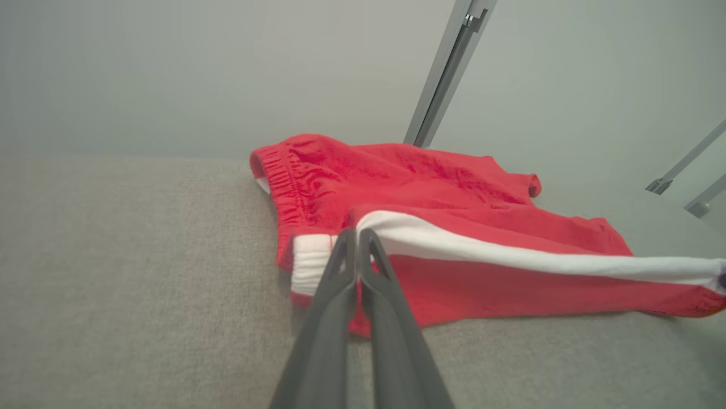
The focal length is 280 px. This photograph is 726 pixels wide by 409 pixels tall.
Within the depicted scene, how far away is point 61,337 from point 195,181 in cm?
11.9

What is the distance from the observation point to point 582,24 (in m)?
0.498

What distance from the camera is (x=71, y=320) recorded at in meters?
0.114

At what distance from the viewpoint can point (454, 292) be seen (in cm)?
15.8

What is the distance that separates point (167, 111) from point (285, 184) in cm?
38.1

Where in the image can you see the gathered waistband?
(284, 181)

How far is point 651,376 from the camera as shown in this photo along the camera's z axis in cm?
16.4

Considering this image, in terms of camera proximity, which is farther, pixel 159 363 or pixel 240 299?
pixel 240 299

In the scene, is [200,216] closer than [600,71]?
Yes

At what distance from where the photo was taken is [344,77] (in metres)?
0.471

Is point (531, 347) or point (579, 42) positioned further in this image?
point (579, 42)

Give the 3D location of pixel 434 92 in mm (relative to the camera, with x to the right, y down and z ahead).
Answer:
(141, -247, 544)

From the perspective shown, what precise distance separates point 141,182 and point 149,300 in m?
0.100

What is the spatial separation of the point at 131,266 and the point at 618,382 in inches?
11.00

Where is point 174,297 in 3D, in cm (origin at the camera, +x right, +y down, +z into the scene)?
(-9.1, 3.8, 13.2)

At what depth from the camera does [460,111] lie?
58.7 centimetres

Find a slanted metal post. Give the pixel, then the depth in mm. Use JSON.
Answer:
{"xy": [448, 68], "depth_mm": 514}

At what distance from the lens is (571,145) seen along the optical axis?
2.415 ft

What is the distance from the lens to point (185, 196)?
0.609 ft
